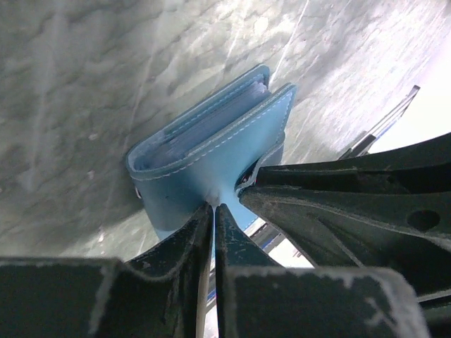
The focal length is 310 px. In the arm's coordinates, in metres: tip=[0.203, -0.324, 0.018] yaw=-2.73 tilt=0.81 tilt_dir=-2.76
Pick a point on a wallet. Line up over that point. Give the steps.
Wallet: at (196, 162)
Going straight down, the gripper lands at: (190, 187)
Error right in the picture ≈ -0.010 m
Error up in the picture ≈ 0.045 m
Picture right, in the arm's axes = (cos(yaw), sin(yaw)) = (cos(-2.73), sin(-2.73)) = (-0.916, -0.400)
Picture up, in the arm's axes = (-sin(yaw), cos(yaw)) = (0.400, -0.916)
Move = error right × picture right + error up × picture up = -0.010 × (-0.916, -0.400) + 0.045 × (0.400, -0.916) = (0.027, -0.037) m
New position = tip + move = (0.203, -0.324) + (0.027, -0.037) = (0.230, -0.361) m
Length of the move = √(0.027² + (-0.037)²) = 0.046 m
Lined up before the move (within 0.02 m)? 0.046 ≥ 0.02, so no
